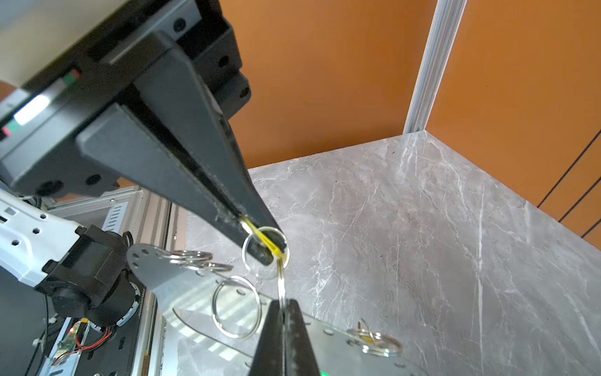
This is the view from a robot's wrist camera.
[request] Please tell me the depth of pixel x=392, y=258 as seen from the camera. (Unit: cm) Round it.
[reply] 44 cm or so.
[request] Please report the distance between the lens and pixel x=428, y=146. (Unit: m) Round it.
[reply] Pixel x=428, y=146 sits about 0.68 m away.
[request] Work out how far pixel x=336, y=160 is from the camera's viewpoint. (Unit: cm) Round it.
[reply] That's 64 cm.
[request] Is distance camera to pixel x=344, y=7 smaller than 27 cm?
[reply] No.
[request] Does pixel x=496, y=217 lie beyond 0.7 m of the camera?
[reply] No.
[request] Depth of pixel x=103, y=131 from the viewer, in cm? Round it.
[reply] Somewhere near 7 cm.
